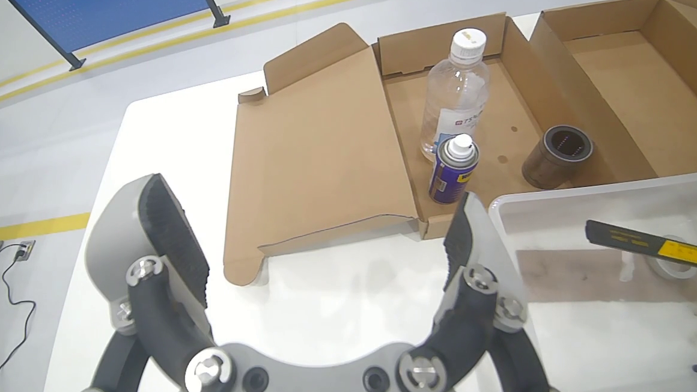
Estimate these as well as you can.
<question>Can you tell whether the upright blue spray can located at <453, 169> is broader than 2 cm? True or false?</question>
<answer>True</answer>
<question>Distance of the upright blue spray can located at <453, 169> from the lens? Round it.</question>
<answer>12 in</answer>
